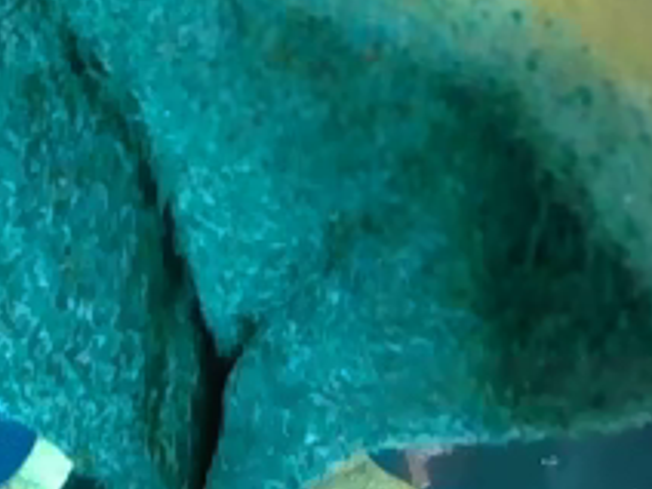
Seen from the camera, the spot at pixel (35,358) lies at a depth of 7 cm.
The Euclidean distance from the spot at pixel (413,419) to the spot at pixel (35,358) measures 3 cm.
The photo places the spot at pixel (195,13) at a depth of 6 cm.
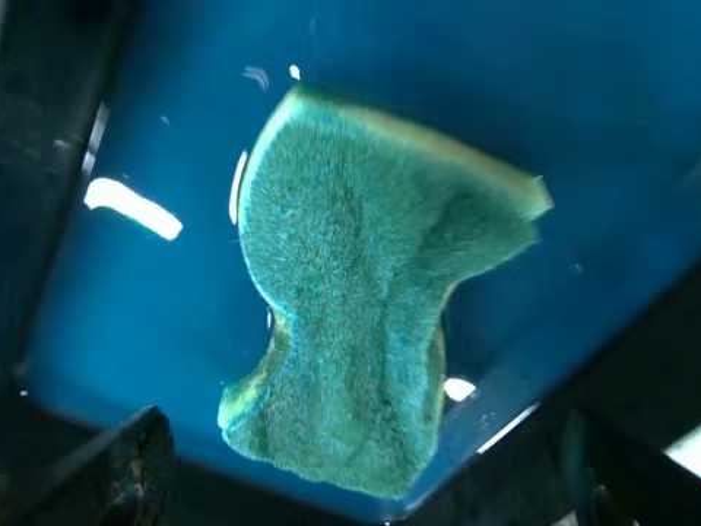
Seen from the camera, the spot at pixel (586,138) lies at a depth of 13 cm.
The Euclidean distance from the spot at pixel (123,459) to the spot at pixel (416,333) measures 7 cm.
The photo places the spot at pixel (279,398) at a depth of 14 cm.
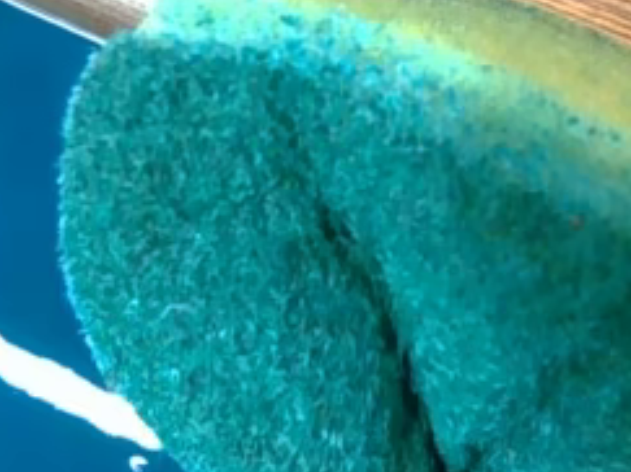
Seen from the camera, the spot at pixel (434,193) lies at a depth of 7 cm.
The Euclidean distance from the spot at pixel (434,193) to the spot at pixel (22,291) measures 23 cm.
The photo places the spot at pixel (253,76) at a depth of 7 cm.
